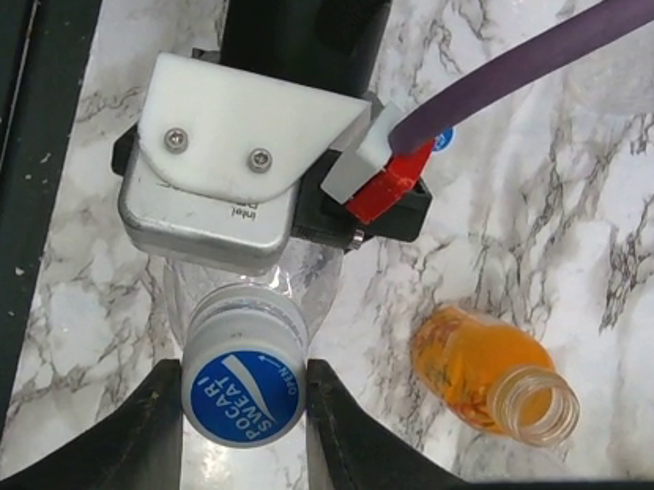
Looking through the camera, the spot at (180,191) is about 14.4 centimeters away.
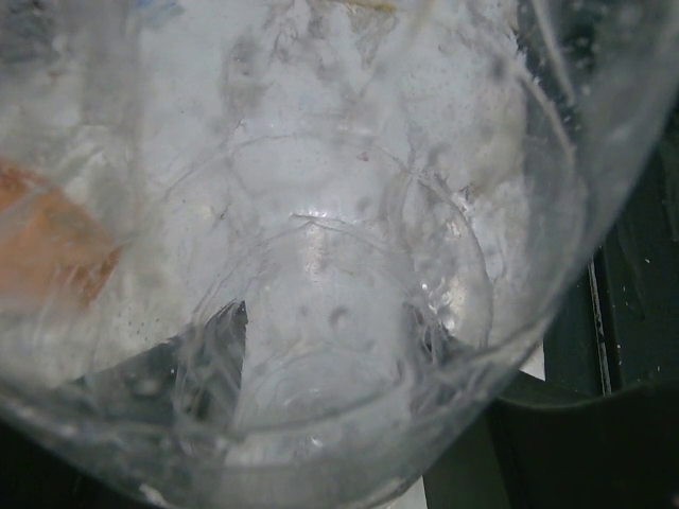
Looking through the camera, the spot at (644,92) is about 27.8 centimeters away.
